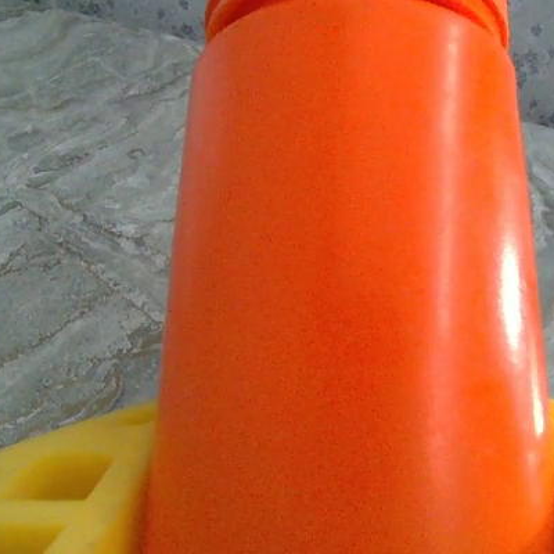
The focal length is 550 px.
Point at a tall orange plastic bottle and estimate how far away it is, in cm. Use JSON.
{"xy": [355, 391], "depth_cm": 5.4}
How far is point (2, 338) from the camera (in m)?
0.265
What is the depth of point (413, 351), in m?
0.056
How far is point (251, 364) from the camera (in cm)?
5.6
